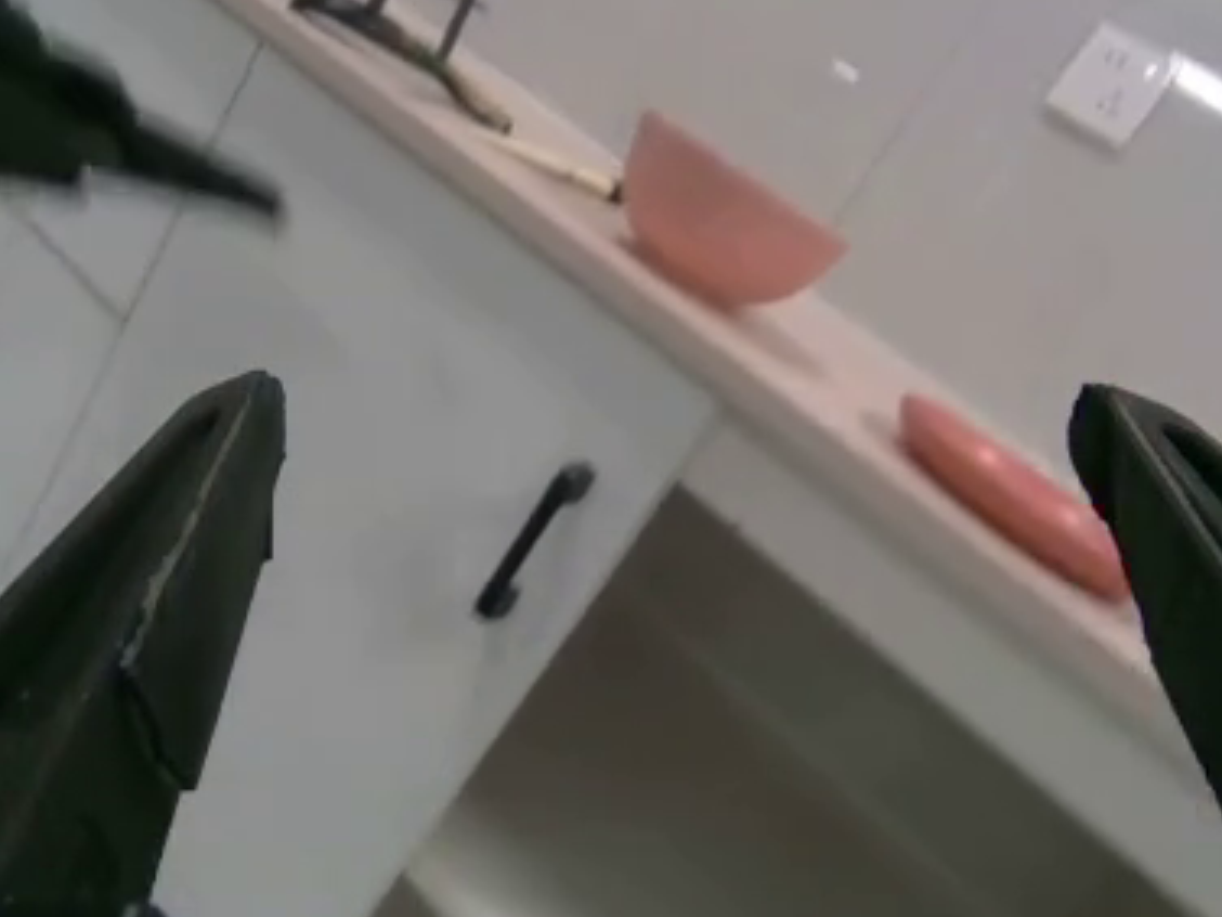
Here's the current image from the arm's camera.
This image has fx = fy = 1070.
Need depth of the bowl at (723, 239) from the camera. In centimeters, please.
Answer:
59.0
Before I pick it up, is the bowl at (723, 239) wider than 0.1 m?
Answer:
no
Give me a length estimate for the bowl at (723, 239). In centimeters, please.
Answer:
12.1
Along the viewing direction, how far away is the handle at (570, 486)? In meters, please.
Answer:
0.572
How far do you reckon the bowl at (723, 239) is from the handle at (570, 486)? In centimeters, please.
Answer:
16.0
